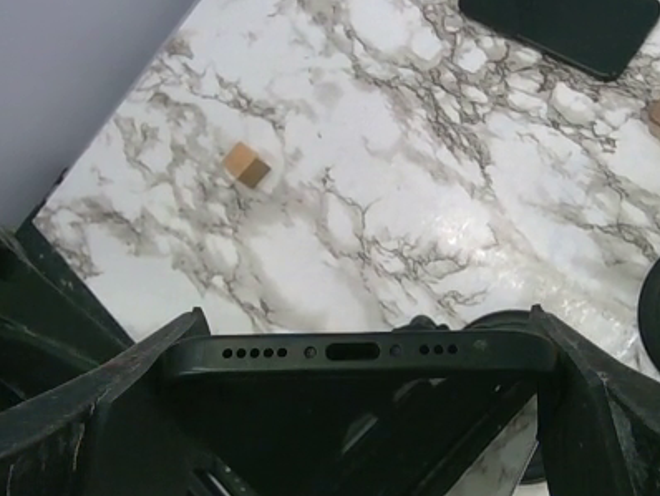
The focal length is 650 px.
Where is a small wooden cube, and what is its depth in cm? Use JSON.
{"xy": [242, 163], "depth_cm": 53.9}
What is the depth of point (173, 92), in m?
0.625
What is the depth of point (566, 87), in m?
0.482
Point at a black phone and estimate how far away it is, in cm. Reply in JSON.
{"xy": [584, 19], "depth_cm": 48.3}
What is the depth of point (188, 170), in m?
0.592
